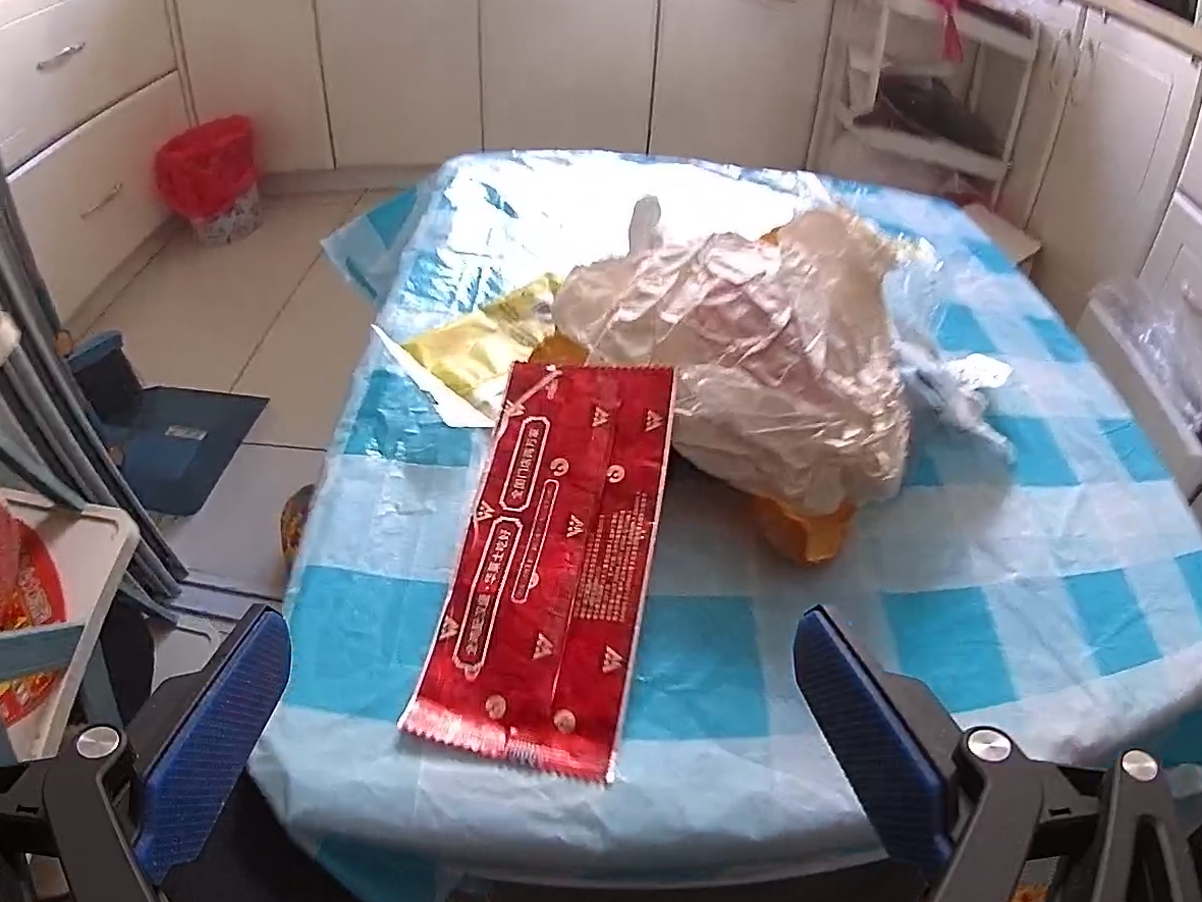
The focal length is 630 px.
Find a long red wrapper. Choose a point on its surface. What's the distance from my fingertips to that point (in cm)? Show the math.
Where the fingertips would meet: pixel (537, 598), depth ≈ 13.1 cm
Long red wrapper: pixel (553, 556), depth ≈ 21.2 cm
Forward = object depth - fingertip depth = 21.2 - 13.1 = 8.1 cm
Right of the fingertips ≈ 0.5 cm
Down from the fingertips ≈ 0.7 cm
Distance = sqrt(forward^2 + right^2 + down^2) = sqrt(8.1^2 + 0.5^2 + 0.7^2) = 8.1 cm
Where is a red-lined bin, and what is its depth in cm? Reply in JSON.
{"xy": [206, 178], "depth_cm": 114.3}
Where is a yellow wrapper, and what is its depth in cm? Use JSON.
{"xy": [482, 338], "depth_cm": 32.1}
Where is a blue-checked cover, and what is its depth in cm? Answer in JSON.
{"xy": [747, 689], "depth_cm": 19.2}
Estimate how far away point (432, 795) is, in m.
0.17
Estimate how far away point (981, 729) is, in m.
0.07
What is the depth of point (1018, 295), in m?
0.39
